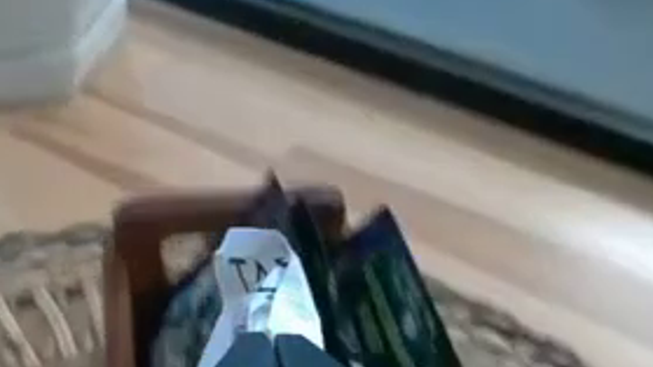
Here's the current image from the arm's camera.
Input: Quick check: how far is the spot at (127, 38) from the point at (389, 316)? Roughly is fine. Reply in plain English.
Output: Roughly 29 cm.
Input: Depth ordering question: the spot at (602, 24) in front of the spot at (296, 347) relative to the camera?
Output: No.
Input: Of the point at (389, 316) and the spot at (127, 38), which has the smaller depth? Reply in plain English.
Output: The point at (389, 316), it seems.
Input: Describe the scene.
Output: A reddish-brown wooden container holding dark, pointed packets sits on a woven mat over a light wood floor. A white piece with dark lettering is at the tips of the gripper. A dark-edged gray surface crosses the upper right, and part of a white object shows at the upper left.
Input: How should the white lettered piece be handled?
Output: Grip it gently to avoid crumpling or tearing it.
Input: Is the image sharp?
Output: No, it's quite blurry.
